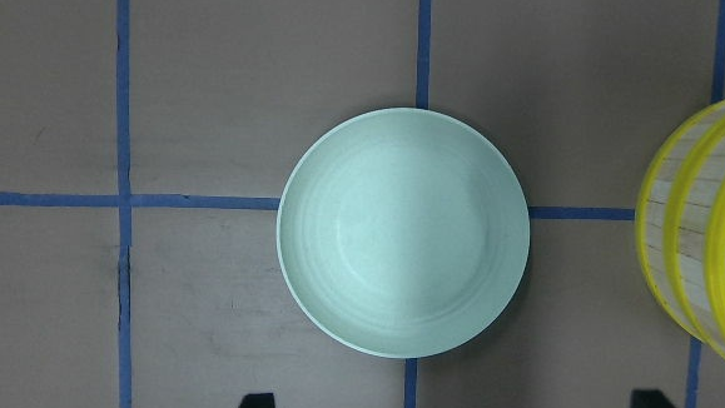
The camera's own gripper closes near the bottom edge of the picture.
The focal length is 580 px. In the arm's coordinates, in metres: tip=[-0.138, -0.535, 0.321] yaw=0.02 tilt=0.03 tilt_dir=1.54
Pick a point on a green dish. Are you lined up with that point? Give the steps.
Green dish: at (402, 233)
Going straight down, the gripper lands at: (418, 237)
Error right in the picture: about -0.013 m
Error up in the picture: about 0.003 m
Picture right, in the arm's axes = (cos(yaw), sin(yaw)) = (cos(0.02), sin(0.02)) = (1.000, 0.020)
Picture up, in the arm's axes = (-sin(yaw), cos(yaw)) = (-0.020, 1.000)
Move = error right * picture right + error up * picture up = -0.013 * (1.000, 0.020) + 0.003 * (-0.020, 1.000) = (-0.013, 0.003) m
New position = tip + move = (-0.138, -0.535) + (-0.013, 0.003) = (-0.151, -0.532) m
Distance to move = sqrt((-0.013)^2 + 0.003^2) = 0.013 m
Lined up (within 0.02 m)? 0.013 < 0.02, so yes
